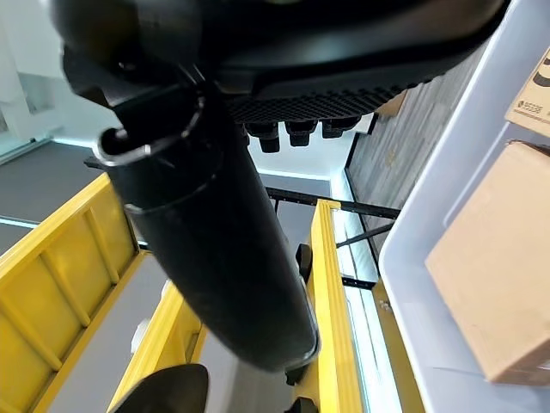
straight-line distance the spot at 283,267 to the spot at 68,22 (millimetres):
69
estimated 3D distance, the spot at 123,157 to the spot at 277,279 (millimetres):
50
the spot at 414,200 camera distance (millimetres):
291
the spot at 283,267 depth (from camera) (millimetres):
78
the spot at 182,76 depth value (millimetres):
48
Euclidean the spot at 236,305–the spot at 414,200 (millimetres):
277
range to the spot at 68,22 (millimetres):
40
